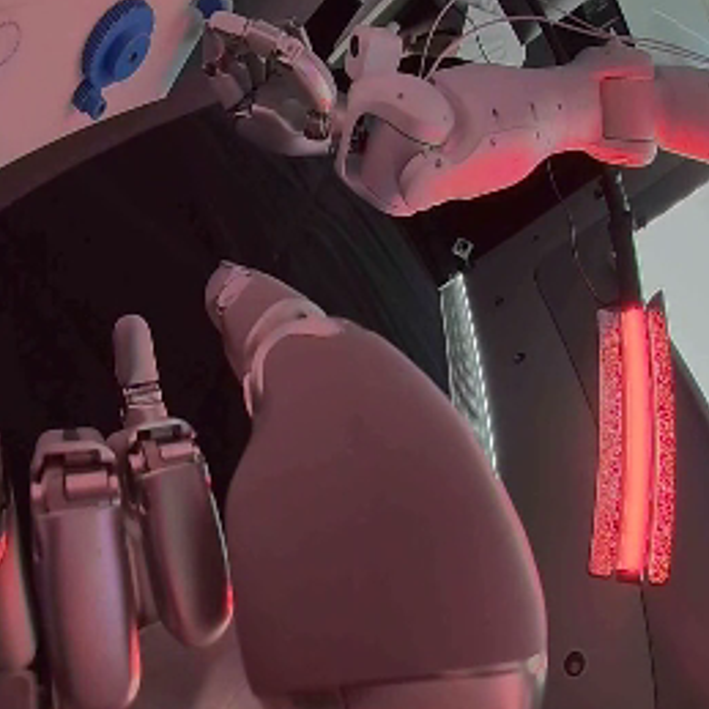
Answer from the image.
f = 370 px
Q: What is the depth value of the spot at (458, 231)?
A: 2818 mm.
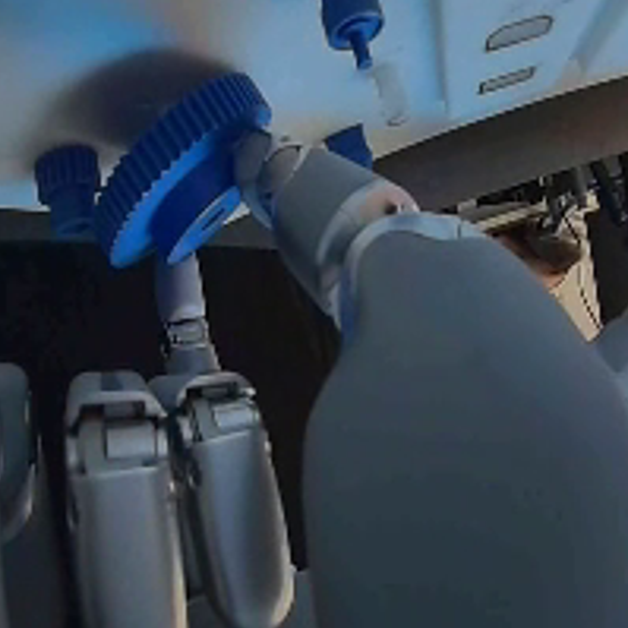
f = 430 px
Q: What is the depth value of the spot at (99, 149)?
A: 129 mm.
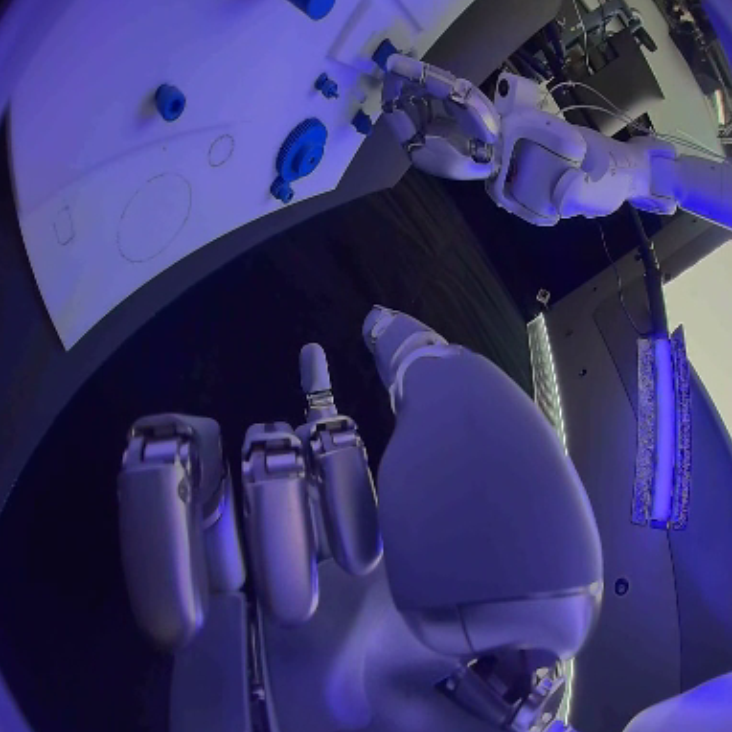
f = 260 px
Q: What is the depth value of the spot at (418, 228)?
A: 1584 mm.
